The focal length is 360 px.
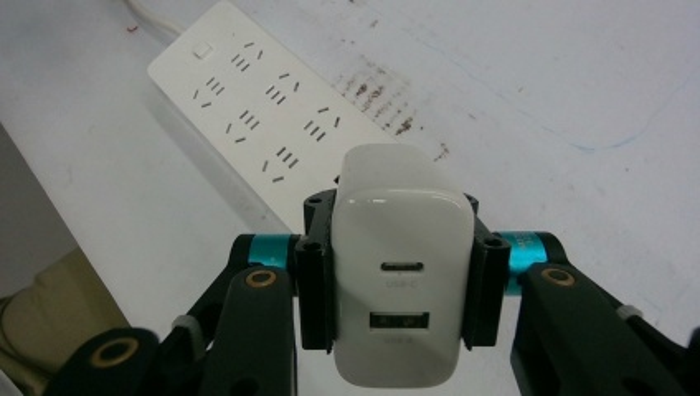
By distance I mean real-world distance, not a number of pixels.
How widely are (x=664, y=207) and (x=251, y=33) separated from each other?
29.7 cm

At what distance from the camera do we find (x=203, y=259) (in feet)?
0.841

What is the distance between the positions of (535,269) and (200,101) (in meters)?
0.252

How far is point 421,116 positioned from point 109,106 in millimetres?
267

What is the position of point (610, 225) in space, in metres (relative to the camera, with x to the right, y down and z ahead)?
(0.157, 0.017, 0.215)

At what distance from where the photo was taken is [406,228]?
7.6 centimetres

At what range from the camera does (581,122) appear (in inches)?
9.26

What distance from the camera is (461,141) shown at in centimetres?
24.7

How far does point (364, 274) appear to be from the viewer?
80mm

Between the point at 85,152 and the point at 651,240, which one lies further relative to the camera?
the point at 85,152

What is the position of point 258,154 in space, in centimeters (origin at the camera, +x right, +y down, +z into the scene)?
(-6.1, -2.9, 24.0)

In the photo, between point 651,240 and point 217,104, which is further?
point 217,104

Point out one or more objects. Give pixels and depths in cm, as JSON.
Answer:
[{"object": "white USB charger", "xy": [400, 240], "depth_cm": 7.7}, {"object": "white power strip", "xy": [248, 106], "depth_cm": 25.2}]

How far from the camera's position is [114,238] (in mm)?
274

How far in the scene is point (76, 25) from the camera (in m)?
0.345

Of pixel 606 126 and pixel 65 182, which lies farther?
pixel 65 182

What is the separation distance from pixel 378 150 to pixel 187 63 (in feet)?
0.759

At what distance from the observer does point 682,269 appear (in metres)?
0.202
